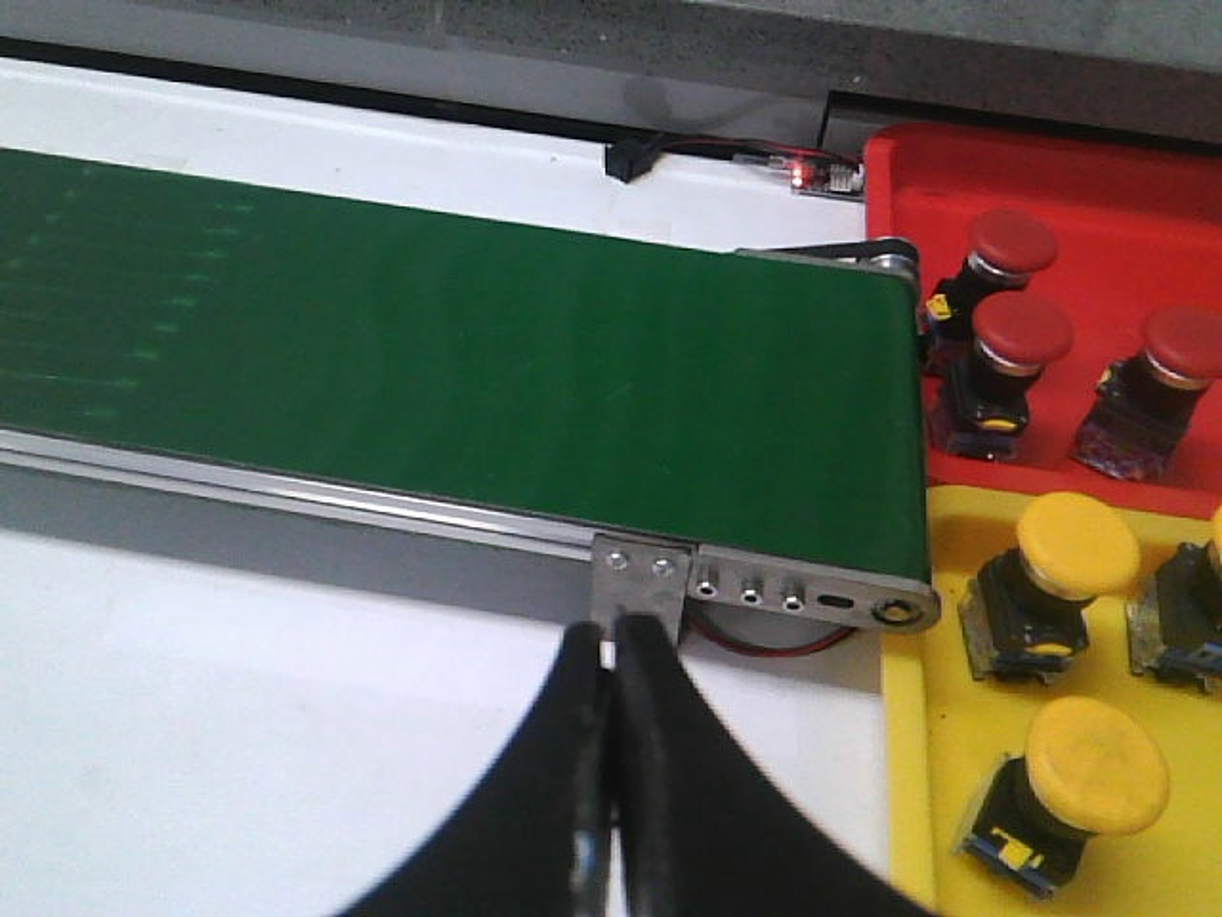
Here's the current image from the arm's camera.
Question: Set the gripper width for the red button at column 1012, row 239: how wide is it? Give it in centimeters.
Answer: That'd be about 3.5 centimeters.

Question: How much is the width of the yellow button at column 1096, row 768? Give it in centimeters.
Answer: Somewhere near 3.7 centimeters.

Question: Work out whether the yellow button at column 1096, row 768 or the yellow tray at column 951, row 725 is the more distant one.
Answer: The yellow tray is deeper.

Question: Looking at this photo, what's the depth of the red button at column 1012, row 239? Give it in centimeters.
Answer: Maybe 40.1 centimeters.

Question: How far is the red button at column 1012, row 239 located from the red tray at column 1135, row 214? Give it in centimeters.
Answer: About 18.2 centimeters apart.

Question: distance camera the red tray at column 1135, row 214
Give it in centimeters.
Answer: Looks like 53.0 centimeters.

